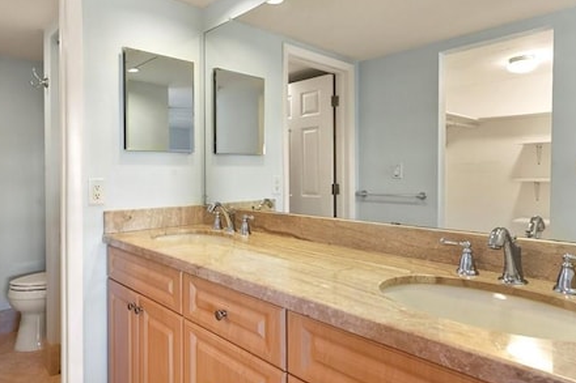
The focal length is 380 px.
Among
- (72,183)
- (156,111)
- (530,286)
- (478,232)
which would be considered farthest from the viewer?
(156,111)

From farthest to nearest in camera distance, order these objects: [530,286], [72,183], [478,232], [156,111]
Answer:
1. [156,111]
2. [72,183]
3. [478,232]
4. [530,286]

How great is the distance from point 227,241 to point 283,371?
2.76 ft

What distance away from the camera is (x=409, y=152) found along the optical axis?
1454 mm

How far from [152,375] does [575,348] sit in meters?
1.29

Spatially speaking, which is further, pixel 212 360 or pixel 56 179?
pixel 56 179

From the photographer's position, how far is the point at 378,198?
151 centimetres

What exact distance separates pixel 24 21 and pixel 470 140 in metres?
2.38

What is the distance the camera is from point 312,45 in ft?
5.62

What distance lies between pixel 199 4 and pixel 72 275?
1.52m

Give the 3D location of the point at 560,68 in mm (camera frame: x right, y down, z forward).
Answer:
(711, -329, 1092)

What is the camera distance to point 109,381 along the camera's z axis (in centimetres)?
170

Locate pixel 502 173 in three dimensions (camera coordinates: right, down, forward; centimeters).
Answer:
(61, -6, 120)

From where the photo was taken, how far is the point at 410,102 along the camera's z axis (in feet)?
4.73

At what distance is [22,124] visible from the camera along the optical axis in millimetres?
2726

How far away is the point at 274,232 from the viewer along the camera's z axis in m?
1.85

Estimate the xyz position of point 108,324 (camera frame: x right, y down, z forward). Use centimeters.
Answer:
(-84, 62, 171)

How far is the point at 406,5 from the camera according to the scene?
1434 millimetres

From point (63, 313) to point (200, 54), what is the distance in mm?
1491

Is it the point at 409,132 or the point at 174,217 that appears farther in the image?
the point at 174,217

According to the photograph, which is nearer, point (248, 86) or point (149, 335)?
point (149, 335)

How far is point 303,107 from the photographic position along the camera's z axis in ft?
5.86

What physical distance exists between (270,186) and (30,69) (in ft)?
7.54
